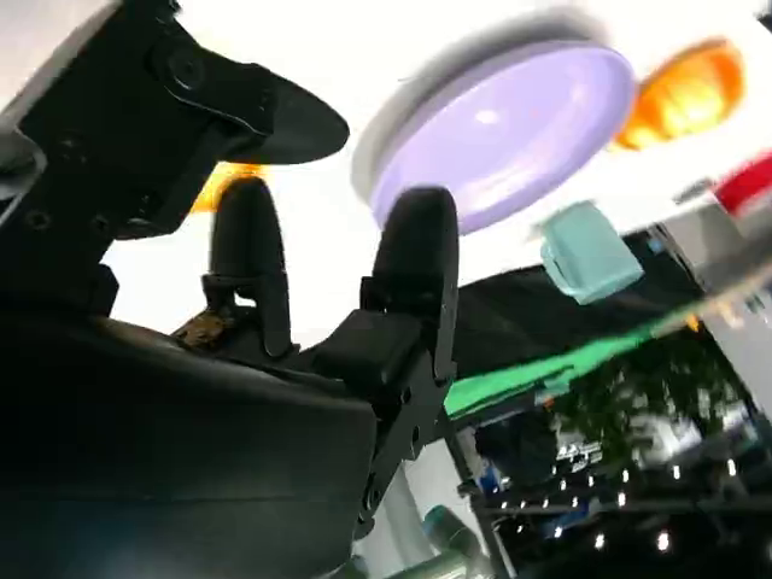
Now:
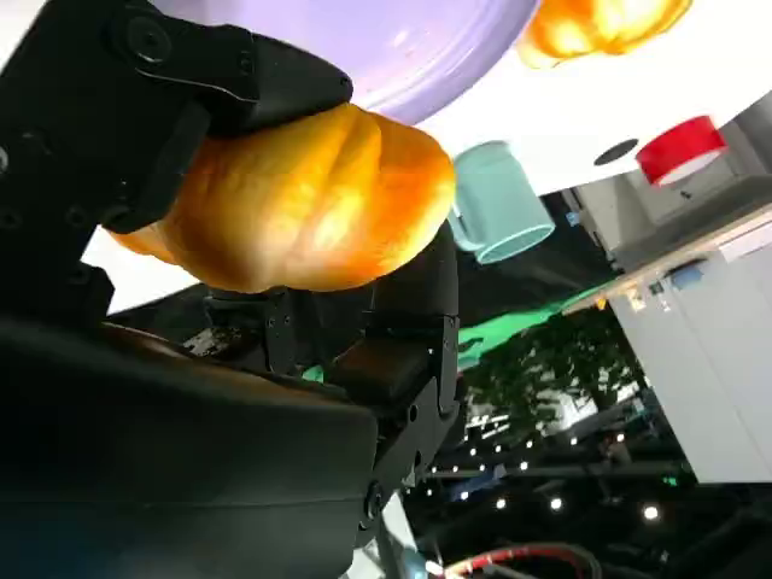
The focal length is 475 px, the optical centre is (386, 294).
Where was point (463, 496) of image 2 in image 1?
[557, 533]
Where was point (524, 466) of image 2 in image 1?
[621, 500]
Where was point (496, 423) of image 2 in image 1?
[587, 455]
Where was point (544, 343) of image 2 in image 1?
[634, 367]
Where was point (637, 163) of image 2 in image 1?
[715, 197]
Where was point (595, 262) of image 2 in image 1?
[682, 286]
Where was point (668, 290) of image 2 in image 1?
[768, 304]
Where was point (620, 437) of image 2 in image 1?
[732, 467]
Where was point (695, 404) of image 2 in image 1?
out of view
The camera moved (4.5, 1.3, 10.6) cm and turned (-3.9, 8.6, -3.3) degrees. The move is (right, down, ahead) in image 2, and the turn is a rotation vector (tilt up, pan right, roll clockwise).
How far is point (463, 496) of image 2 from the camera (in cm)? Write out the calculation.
In image 1: (557, 533)
Lens distortion: small
Corrected for the turn = (557, 533) rotated by (3.9, -8.6, 3.3) degrees = (464, 492)
Disparity in y = 492 - 496 = -4 px, too small to triangulate
Estimated depth ≈ 416.8 cm
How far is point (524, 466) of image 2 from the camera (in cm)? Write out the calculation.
In image 1: (621, 500)
Lens distortion: small
Corrected for the turn = (621, 500) rotated by (3.9, -8.6, 3.3) degrees = (523, 462)
Disparity in y = 462 - 466 = -4 px, too small to triangulate
Estimated depth ≈ 407.9 cm
